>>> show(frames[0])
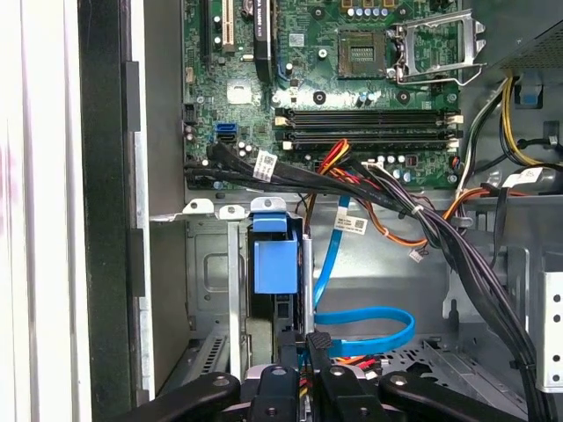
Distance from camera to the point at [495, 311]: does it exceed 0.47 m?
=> no
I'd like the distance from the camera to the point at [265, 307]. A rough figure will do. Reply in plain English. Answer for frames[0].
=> In camera coordinates, the point at [265, 307] has a depth of 0.18 m.
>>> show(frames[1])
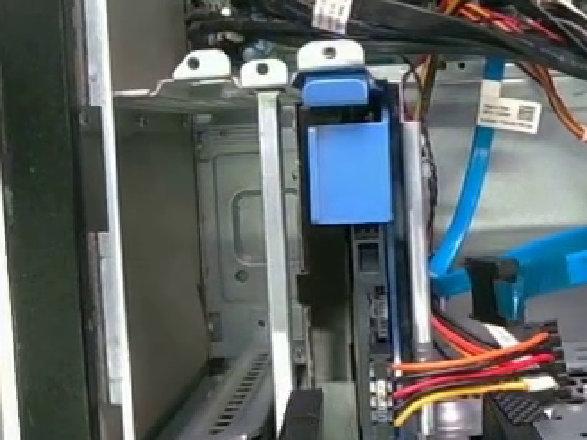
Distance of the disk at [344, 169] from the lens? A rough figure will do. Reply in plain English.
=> The depth of the disk at [344, 169] is 0.19 m.
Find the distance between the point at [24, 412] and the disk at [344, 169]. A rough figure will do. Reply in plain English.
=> The point at [24, 412] and the disk at [344, 169] sit about 0.10 m from each other.
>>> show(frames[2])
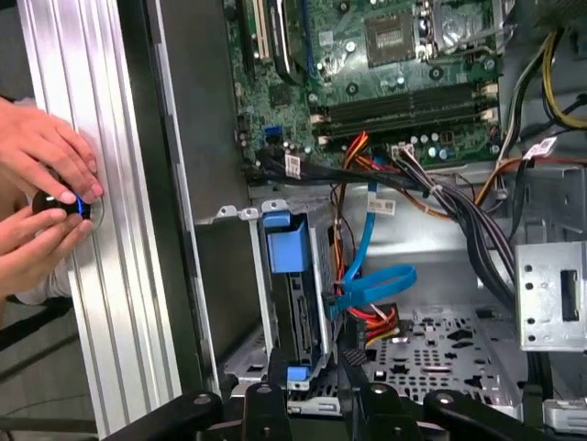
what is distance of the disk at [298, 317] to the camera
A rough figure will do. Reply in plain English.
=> Relative to the camera, the disk at [298, 317] sits at a depth of 0.25 m.
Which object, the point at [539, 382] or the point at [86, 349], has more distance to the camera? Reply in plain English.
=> Of the point at [539, 382] and the point at [86, 349], the more remote from the camera is the point at [86, 349].
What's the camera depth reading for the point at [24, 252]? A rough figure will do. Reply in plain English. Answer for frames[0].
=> The camera is separated from the point at [24, 252] by 0.33 m.
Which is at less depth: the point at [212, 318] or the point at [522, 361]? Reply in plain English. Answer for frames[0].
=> Between the point at [212, 318] and the point at [522, 361], the lens is nearest to the point at [522, 361].
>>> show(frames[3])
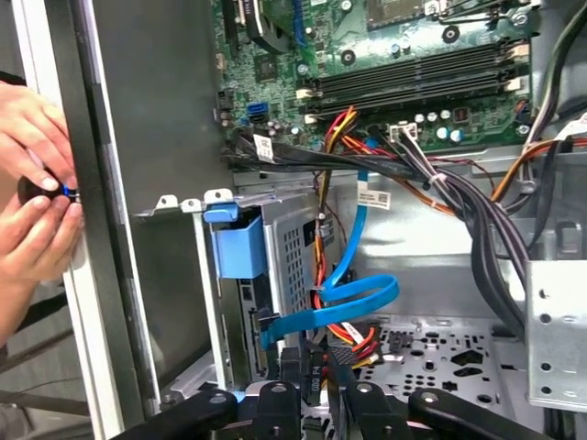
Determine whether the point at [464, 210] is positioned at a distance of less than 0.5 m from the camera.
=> yes
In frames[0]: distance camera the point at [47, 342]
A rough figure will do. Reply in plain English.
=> By my estimate, the point at [47, 342] is 0.33 m from the camera.
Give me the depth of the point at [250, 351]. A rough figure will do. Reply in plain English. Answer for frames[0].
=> The point at [250, 351] sits 0.18 m from the camera.
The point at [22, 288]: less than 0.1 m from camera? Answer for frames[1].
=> no
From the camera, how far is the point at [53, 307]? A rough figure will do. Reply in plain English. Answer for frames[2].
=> The range from the camera to the point at [53, 307] is 0.96 m.
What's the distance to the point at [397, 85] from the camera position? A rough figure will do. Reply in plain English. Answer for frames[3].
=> The point at [397, 85] is at a depth of 0.27 m.
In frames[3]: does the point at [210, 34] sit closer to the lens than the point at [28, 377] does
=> yes
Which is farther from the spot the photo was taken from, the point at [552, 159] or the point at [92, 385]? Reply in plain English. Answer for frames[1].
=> Of the point at [552, 159] and the point at [92, 385], the one with the larger depth is the point at [552, 159].
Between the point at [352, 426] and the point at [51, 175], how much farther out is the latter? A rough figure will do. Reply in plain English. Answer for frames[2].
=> Taking the point at [352, 426] as the reference, the point at [51, 175] is farther away by 0.30 m.
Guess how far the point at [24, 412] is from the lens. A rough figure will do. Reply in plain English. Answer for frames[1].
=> The camera sees the point at [24, 412] at a depth of 0.19 m.
